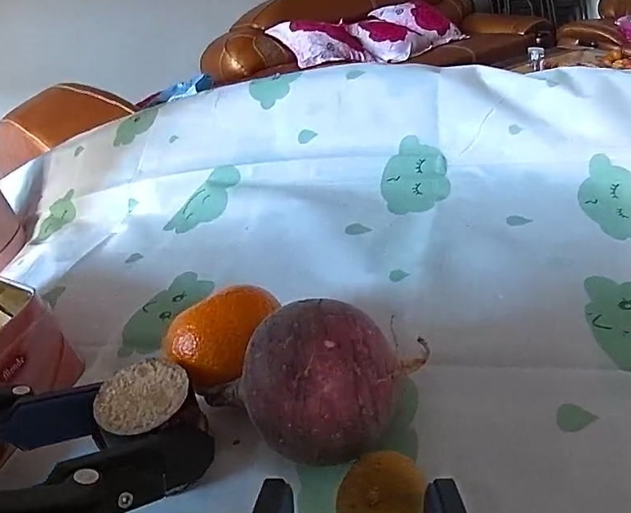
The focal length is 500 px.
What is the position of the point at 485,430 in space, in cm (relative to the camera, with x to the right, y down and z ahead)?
(5.5, 5.5, 14.7)

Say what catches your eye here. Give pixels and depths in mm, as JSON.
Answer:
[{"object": "small brownish-orange fruit", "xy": [379, 497], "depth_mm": 113}]

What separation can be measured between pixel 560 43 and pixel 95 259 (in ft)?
10.879

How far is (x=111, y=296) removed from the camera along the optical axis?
281 mm

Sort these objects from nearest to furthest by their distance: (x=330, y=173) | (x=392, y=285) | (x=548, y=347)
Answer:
(x=548, y=347)
(x=392, y=285)
(x=330, y=173)

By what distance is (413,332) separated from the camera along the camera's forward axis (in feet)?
0.638

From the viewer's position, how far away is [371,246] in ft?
0.837

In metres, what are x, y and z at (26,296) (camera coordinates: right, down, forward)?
(-0.148, 0.013, 0.226)

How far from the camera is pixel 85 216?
0.404 m

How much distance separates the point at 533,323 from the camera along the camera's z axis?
0.602 ft

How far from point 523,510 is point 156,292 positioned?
220 millimetres

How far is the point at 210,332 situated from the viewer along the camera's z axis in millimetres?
170

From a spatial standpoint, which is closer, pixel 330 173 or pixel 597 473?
pixel 597 473

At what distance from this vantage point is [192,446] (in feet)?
0.461

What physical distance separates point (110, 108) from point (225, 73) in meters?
1.272

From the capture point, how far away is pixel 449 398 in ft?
0.533

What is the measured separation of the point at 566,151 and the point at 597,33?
3168 mm

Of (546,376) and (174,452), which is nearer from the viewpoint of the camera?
(174,452)
